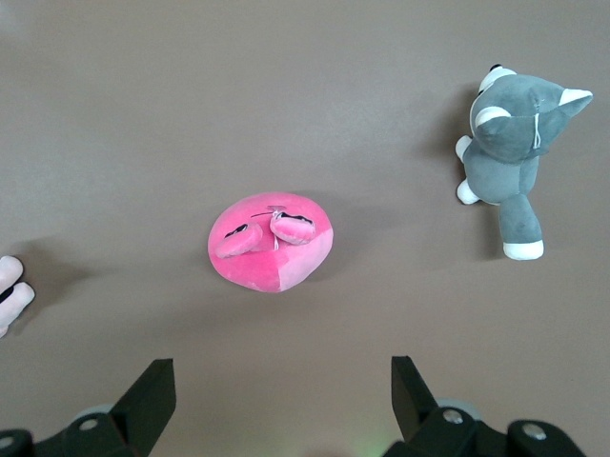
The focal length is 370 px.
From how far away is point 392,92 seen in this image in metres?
0.598

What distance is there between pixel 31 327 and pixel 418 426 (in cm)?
77.3

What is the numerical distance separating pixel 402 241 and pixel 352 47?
0.329 m

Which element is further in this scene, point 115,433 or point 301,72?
point 301,72

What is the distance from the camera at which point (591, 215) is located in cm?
61.9

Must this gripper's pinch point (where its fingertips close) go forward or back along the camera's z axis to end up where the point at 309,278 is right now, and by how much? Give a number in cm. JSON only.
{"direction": "forward", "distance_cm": 47.9}

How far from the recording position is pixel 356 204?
624 mm

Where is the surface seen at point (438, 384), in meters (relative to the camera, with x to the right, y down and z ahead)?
(0.239, 0.280, 0.665)

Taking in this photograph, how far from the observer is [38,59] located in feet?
1.964

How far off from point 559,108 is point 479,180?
141 mm

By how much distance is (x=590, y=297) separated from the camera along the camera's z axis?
2.095 feet

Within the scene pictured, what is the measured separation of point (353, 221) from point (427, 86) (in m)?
0.251

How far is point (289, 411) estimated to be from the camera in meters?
0.677

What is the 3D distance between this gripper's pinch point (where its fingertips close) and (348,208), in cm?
47.8

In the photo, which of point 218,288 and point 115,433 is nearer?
point 115,433

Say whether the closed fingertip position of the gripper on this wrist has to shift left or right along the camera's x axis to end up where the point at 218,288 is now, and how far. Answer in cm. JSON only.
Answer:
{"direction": "left", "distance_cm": 14.5}

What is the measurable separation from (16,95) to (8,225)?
0.723ft

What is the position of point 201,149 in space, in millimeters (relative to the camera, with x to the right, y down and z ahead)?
(-177, -134, 616)

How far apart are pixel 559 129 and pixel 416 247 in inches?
10.42

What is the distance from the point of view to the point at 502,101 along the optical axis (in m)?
0.464

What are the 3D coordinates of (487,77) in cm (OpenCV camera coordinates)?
(25.3, -21.4, 51.4)

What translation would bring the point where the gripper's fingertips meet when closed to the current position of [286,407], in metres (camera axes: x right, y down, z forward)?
(-0.028, 0.267, 0.512)

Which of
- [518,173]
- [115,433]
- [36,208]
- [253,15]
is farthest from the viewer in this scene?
[36,208]

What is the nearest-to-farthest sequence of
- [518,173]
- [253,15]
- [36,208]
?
[518,173]
[253,15]
[36,208]

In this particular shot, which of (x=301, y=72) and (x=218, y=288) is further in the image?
(x=218, y=288)

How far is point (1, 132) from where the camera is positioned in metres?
0.616

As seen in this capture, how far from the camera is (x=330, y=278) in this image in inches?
25.28
